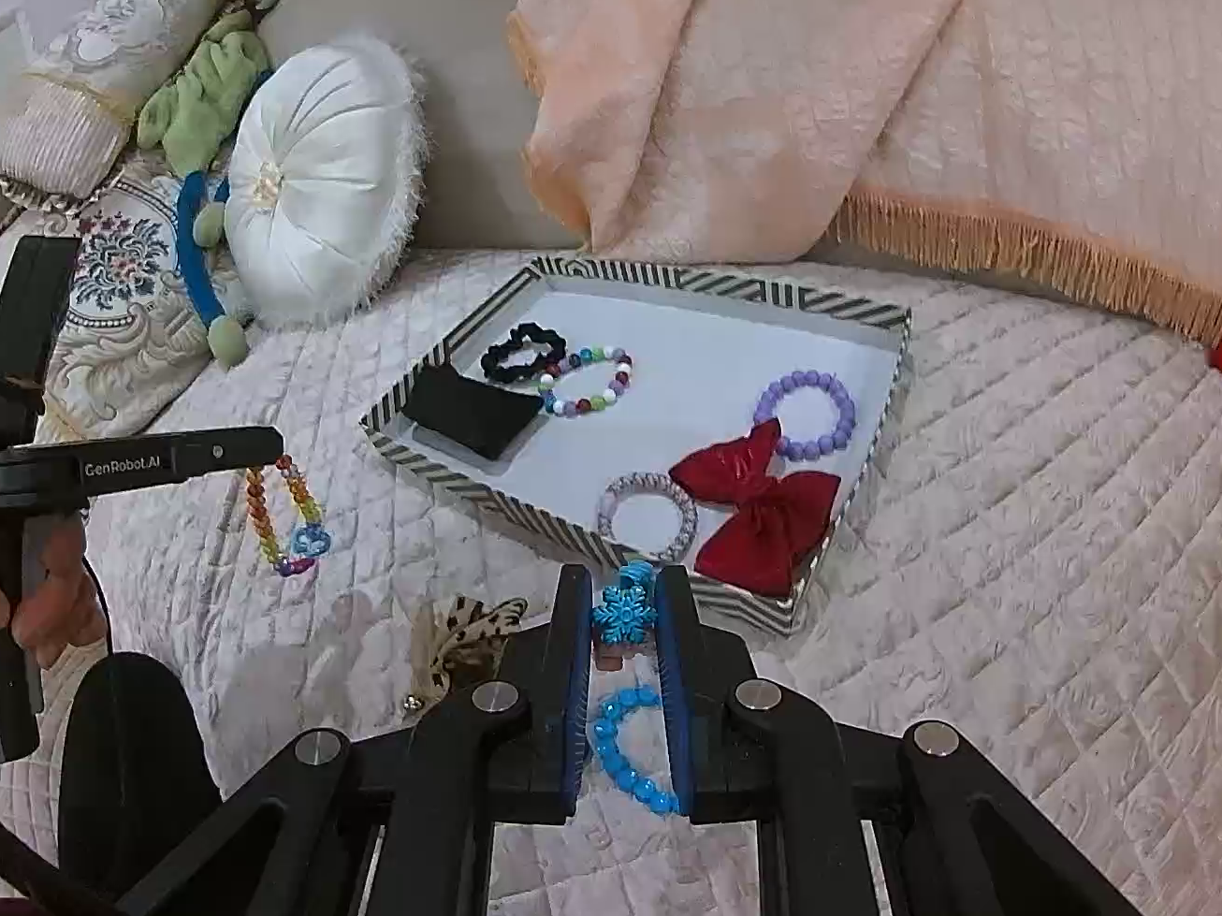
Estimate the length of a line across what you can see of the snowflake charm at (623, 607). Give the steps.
True span ≈ 1.3 cm
Edges: (623, 586), (623, 643)
Span in the image = 643 - 586 = 57 px
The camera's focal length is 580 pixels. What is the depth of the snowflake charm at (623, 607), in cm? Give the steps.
Distance = focal length * true span / span in the image = 580 * 1.3 / 57 = 13.2 cm
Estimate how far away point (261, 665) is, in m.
0.304
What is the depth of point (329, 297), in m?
0.606
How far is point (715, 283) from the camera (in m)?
0.415
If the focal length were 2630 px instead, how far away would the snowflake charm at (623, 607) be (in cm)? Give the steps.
Distance = focal length * true span / span in the image = 2630 * 1.3 / 57 = 60.0 cm
